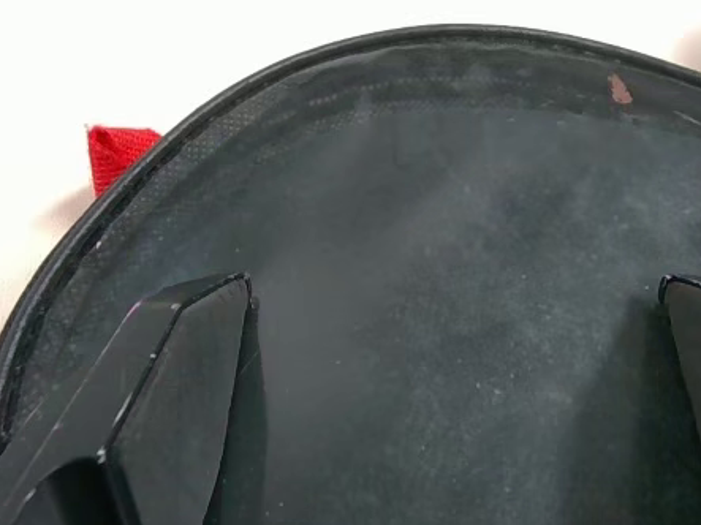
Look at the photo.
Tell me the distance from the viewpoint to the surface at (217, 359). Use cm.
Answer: 9cm, roughly.
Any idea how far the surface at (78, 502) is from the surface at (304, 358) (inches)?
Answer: Around 2in, point to point.
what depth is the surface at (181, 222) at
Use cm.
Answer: Looks like 11cm.
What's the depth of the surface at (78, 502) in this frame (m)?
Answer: Maybe 0.06m.
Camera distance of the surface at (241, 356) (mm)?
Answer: Roughly 106mm from the viewpoint.
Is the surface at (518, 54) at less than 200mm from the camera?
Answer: Yep.
